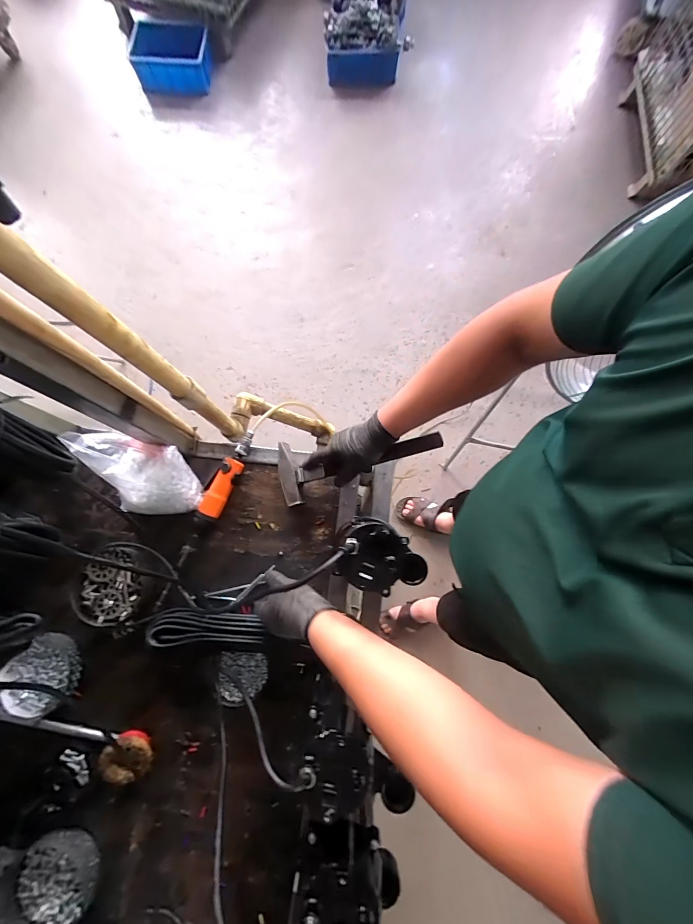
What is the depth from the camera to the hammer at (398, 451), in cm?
65.3
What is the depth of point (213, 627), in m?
0.592
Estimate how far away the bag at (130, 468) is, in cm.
64.3
